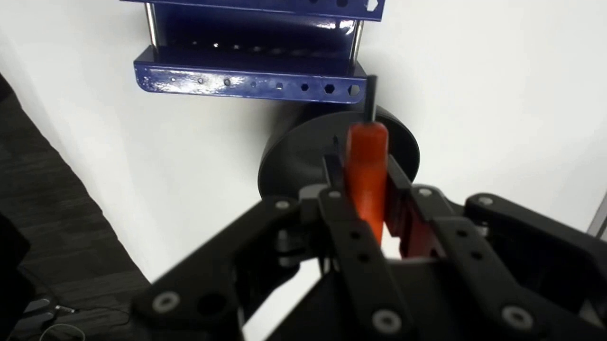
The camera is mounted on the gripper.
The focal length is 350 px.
Which of the point at x=251, y=222 and the T-handle hex wrench at pixel x=367, y=149 is at the greater distance from the camera? the T-handle hex wrench at pixel x=367, y=149
which one is more distant the point at x=20, y=118 or the point at x=449, y=242 the point at x=20, y=118
If you measured straight from the point at x=251, y=222 to the T-handle hex wrench at pixel x=367, y=149 with a ruler, what would you get, in centimetres? 6.2 centimetres
I'd like to know the distance between the point at x=168, y=300 and the point at x=20, y=118. [centimetres] 149.2 centimetres
How far does the camera sit from the point at x=168, y=300, in centimetres? 8.1 centimetres
How far from the camera would you say the point at x=372, y=288 is, in centimetres? 7.8 centimetres
